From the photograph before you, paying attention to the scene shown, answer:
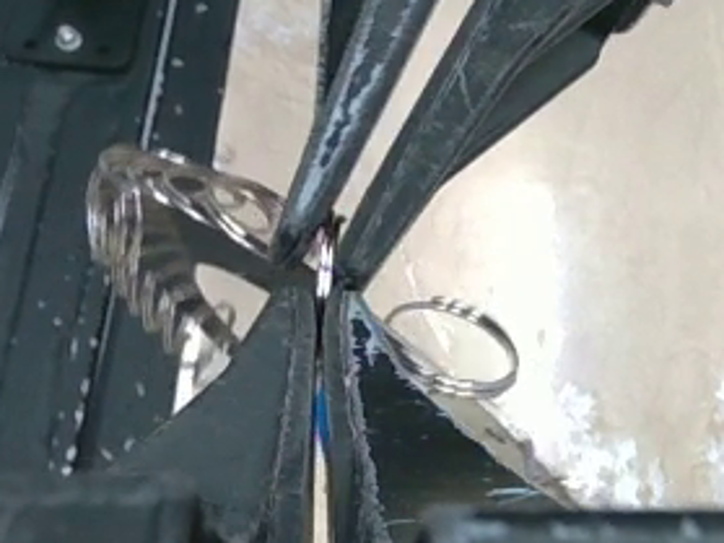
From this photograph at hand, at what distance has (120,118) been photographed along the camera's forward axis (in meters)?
0.529

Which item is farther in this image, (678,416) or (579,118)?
(579,118)

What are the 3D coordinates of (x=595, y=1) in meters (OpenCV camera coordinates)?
(0.037, -0.043, 0.159)

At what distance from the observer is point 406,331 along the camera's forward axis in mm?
489

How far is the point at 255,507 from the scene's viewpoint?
74 mm

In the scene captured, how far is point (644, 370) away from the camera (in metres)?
0.484

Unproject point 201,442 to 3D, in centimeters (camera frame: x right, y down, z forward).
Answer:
(-1.4, 1.5, 8.9)

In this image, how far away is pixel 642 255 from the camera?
1.662 ft

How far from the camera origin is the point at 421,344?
48.7 centimetres

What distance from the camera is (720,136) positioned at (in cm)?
53.3

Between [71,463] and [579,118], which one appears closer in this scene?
[71,463]

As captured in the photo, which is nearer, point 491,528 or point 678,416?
point 491,528

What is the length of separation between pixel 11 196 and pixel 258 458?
45.7cm

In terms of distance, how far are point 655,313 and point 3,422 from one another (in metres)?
0.308

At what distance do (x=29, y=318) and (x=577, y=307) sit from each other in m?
0.261

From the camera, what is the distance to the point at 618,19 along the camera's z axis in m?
0.187

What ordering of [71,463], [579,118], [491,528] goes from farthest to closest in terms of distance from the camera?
[579,118], [71,463], [491,528]

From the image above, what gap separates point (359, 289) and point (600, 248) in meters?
0.381

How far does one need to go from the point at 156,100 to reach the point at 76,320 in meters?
0.128

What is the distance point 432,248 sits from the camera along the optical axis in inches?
19.94

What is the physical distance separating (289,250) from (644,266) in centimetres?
38.9

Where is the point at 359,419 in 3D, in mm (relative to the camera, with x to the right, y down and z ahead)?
(0, 13, 95)

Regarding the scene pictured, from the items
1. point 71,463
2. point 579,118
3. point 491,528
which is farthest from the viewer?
point 579,118
